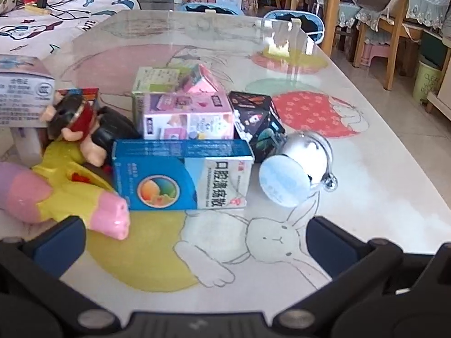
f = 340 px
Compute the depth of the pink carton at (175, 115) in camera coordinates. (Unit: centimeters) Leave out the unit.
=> 25.8
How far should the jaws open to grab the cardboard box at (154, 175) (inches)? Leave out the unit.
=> 2.1
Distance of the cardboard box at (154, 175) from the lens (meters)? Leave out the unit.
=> 0.248
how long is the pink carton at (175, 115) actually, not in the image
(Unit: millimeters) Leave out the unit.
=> 69
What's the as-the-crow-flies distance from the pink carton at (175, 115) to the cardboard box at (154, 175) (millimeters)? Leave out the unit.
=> 48
